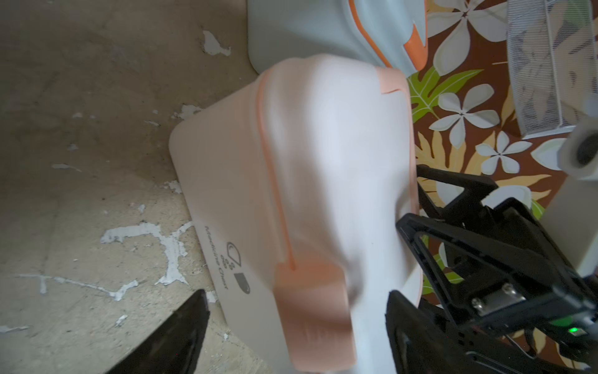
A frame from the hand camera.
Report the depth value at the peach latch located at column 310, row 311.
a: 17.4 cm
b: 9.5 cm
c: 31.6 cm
b
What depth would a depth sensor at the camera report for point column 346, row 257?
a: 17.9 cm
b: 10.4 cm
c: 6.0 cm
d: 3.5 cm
b
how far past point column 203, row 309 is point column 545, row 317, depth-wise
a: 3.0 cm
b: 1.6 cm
a
